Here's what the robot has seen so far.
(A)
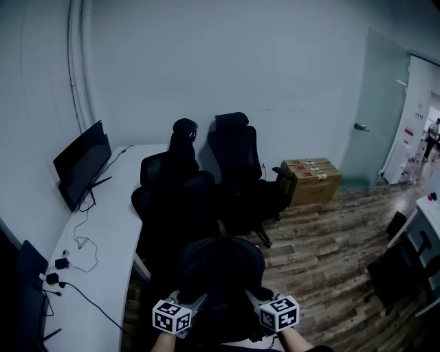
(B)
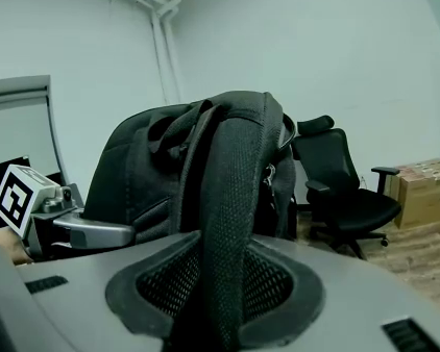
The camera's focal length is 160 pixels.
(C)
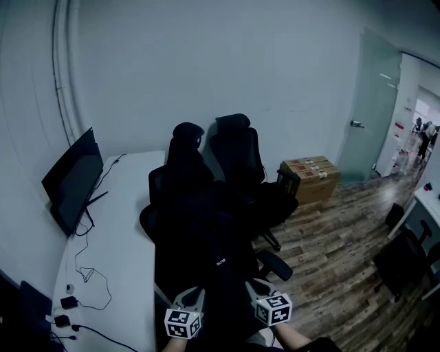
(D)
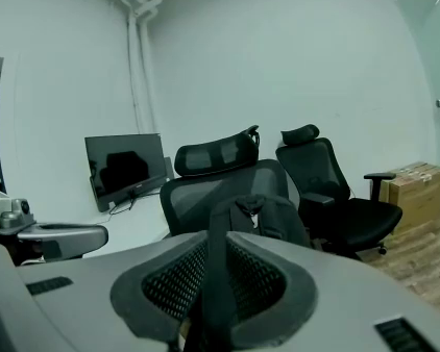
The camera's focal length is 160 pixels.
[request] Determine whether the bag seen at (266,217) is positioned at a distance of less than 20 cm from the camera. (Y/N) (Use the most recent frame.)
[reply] N
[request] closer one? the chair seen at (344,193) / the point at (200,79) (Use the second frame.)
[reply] the chair seen at (344,193)
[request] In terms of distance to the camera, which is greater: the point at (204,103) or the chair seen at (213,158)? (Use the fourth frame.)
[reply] the point at (204,103)
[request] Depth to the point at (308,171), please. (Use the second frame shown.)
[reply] 133 cm
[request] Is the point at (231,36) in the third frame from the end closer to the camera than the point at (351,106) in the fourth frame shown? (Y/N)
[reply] N
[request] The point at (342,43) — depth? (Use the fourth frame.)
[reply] 102 cm
